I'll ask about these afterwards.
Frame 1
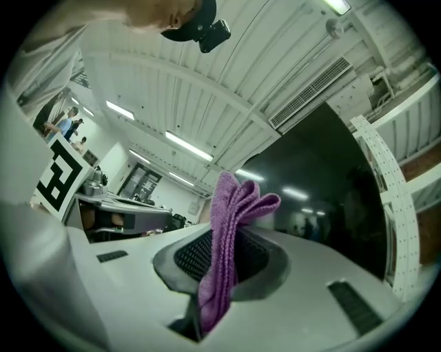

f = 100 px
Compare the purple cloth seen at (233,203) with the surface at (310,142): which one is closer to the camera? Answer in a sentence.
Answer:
Pretty sure it's the purple cloth seen at (233,203).
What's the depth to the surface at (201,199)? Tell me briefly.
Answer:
Close to 5.14 meters.
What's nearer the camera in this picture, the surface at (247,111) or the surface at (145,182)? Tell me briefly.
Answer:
the surface at (247,111)
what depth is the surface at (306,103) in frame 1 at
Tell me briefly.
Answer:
0.87 meters, roughly.
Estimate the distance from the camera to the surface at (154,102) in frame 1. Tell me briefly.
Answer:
1.84 meters or so.
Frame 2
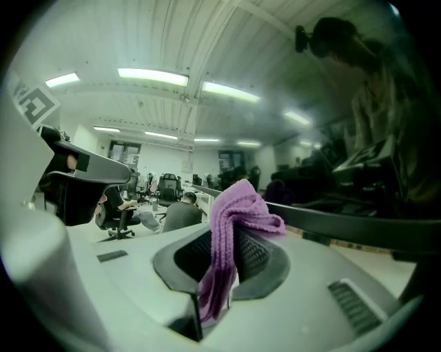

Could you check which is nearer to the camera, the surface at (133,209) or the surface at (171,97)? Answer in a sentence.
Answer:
The surface at (133,209) sits closer.
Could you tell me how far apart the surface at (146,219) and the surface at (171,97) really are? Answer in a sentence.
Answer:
I'd say 2.40 meters.
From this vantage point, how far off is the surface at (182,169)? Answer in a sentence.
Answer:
I'd estimate 4.84 meters.
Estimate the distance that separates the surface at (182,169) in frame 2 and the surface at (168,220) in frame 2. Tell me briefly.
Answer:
Estimated: 4.24 meters.
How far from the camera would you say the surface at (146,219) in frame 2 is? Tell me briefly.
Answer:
Estimated at 1.27 meters.
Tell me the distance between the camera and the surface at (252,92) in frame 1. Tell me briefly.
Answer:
1.27 meters.
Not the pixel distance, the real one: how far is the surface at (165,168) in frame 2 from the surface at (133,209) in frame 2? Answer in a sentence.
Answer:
It's about 3.99 meters.
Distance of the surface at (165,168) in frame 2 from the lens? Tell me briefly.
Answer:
Maybe 4.54 meters.
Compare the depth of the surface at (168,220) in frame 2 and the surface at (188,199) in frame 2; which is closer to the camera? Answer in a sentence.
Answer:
The surface at (168,220) in frame 2 is the nearer one.
